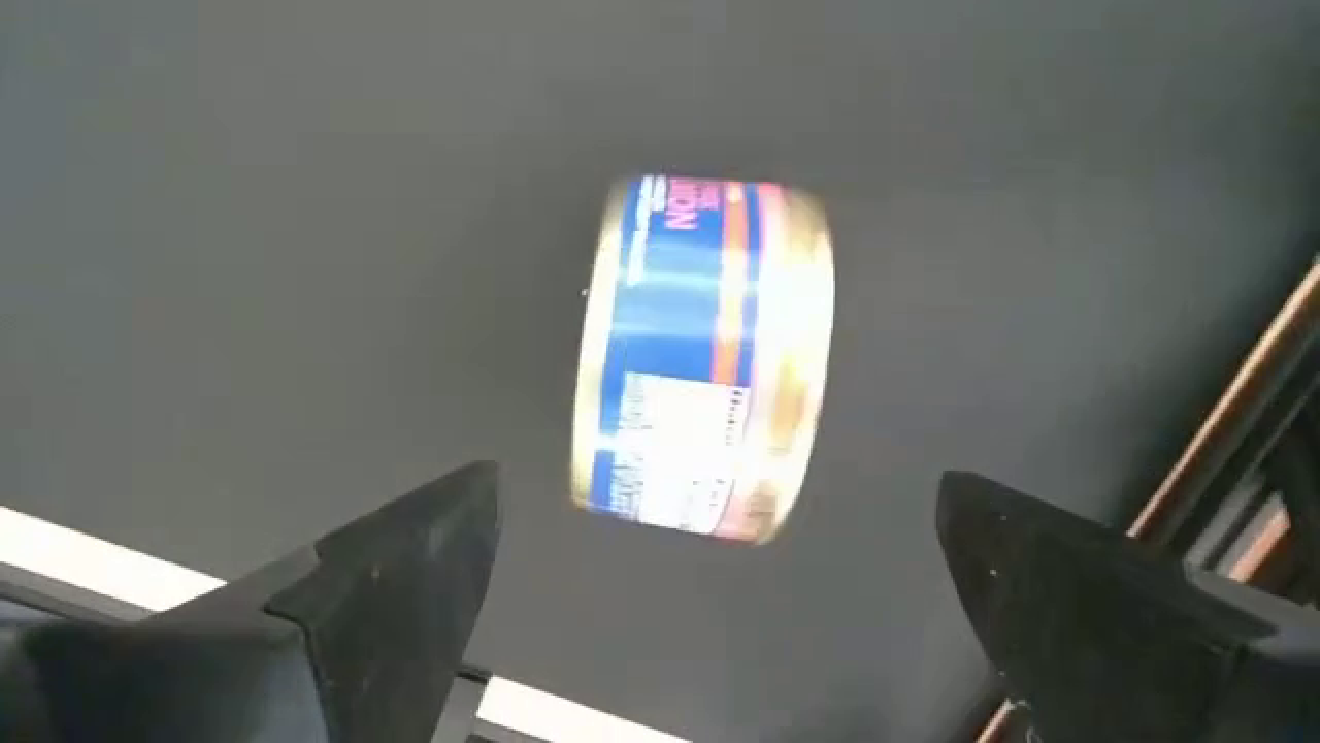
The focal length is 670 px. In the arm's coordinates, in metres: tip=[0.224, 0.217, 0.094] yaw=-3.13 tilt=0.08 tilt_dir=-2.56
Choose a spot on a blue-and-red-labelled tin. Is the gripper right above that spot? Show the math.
Blue-and-red-labelled tin: pixel (708, 329)
Where the gripper would land: (714, 448)
Error right in the picture ≈ -0.002 m
Error up in the picture ≈ 0.021 m
Picture right, in the arm's axes = (cos(yaw), sin(yaw)) = (cos(-3.13), sin(-3.13)) = (-1.000, -0.012)
Picture up, in the arm's axes = (-sin(yaw), cos(yaw)) = (0.012, -1.000)
Move = error right × picture right + error up × picture up = -0.002 × (-1.000, -0.012) + 0.021 × (0.012, -1.000) = (0.002, -0.021) m
Target = tip + move = (0.224, 0.217) + (0.002, -0.021) = (0.226, 0.196) m
Length of the move = √(0.002² + (-0.021)²) = 0.021 m
Lined up (within 0.02 m)? 0.021 ≥ 0.02, so no
